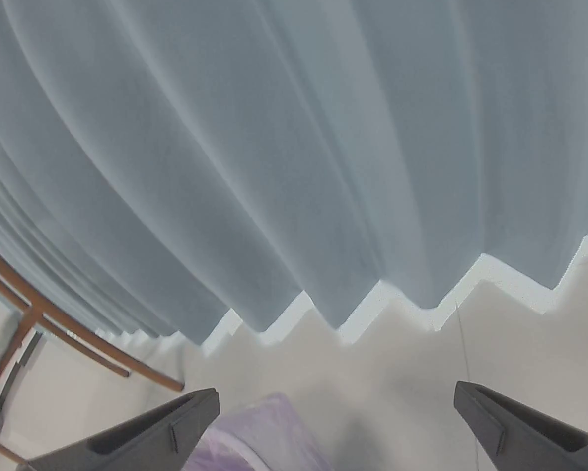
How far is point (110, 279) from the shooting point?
0.597 m

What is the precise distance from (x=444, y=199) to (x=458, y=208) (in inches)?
1.45

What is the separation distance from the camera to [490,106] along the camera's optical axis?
0.230 metres

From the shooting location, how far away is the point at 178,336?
741mm

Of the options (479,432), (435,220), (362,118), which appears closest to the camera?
(479,432)

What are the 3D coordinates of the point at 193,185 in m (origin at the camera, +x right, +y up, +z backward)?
(-0.161, 0.081, -0.405)

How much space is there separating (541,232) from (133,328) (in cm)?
112.2

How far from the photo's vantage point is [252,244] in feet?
1.573

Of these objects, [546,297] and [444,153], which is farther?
[546,297]

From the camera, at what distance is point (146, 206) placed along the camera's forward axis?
38.1 centimetres

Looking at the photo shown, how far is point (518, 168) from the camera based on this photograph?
24.0cm

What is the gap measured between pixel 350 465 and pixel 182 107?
497mm

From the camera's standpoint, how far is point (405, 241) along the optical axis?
31.8 cm

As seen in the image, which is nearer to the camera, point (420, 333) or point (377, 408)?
point (377, 408)

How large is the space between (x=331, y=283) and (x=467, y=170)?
0.259m

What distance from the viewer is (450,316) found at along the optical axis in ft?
1.243

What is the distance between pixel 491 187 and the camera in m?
0.294

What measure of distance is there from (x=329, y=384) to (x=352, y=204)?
0.303 metres

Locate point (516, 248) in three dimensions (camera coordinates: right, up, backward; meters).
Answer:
(0.345, -0.012, -0.310)

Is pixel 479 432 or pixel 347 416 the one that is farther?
pixel 347 416

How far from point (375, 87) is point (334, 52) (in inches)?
2.00

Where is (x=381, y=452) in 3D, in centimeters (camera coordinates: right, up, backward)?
(11.4, -30.8, -27.4)

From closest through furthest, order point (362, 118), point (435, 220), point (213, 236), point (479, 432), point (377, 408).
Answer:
1. point (479, 432)
2. point (362, 118)
3. point (435, 220)
4. point (377, 408)
5. point (213, 236)
